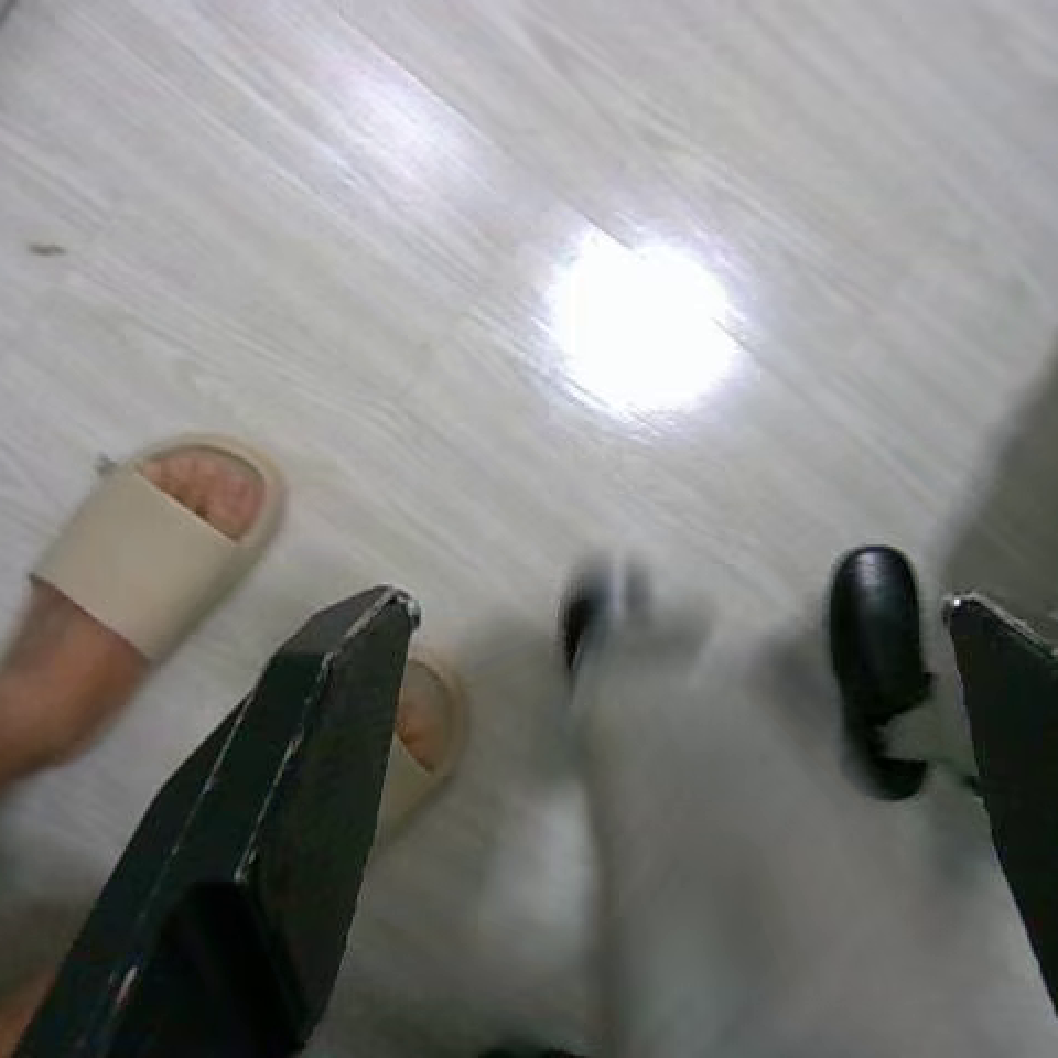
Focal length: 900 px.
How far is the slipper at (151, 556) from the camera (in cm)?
55.2
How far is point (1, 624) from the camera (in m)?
0.572
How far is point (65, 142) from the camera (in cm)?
57.0
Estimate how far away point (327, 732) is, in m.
0.081
